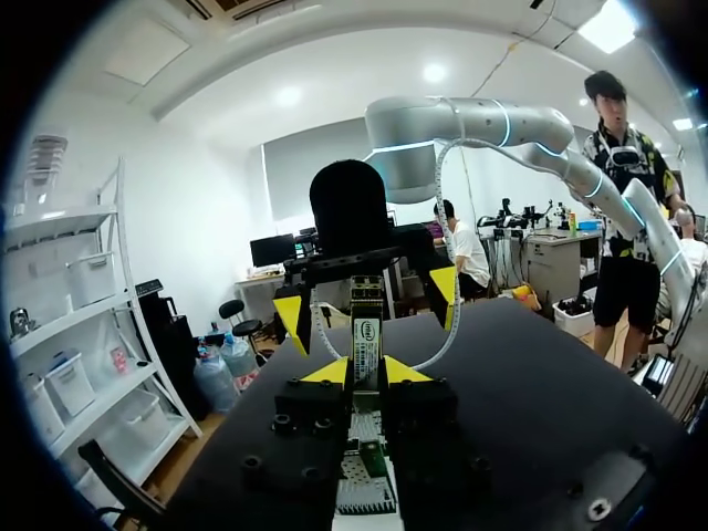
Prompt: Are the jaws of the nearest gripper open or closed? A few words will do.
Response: Nearly closed, around a small part

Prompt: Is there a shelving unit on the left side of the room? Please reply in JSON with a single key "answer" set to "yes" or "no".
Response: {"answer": "yes"}

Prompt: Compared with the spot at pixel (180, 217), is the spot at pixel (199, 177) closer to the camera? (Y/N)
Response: N

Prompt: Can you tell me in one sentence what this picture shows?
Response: A fisheye view from a gripper camera shows black and yellow gripper fingers around a small part labelled Intel above a dark table, with a silver robot arm, white shelves and people in a bright room behind.

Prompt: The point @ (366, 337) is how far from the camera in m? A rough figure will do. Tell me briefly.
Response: 0.12 m.

